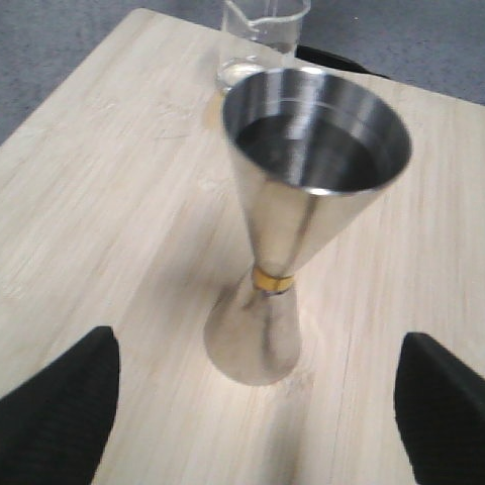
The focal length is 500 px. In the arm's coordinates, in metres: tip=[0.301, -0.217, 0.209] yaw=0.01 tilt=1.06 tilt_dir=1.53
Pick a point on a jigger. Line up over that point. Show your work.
Jigger: pixel (318, 146)
Where the gripper would land: (230, 465)
Offset right in the picture ≈ 0.016 m
Offset up in the picture ≈ 0.064 m
Picture right, in the arm's axes = (cos(yaw), sin(yaw)) = (cos(0.01), sin(0.01)) = (1.000, 0.010)
Picture up, in the arm's axes = (-sin(yaw), cos(yaw)) = (-0.010, 1.000)
Move = offset right × picture right + offset up × picture up = 0.016 × (1.000, 0.010) + 0.064 × (-0.010, 1.000) = (0.015, 0.064) m
Target = tip + move = (0.301, -0.217) + (0.015, 0.064) = (0.316, -0.153) m
Length of the move = √(0.015² + 0.064²) = 0.066 m
Lined up before moving (within 0.02 m)? 0.066 ≥ 0.02, so no
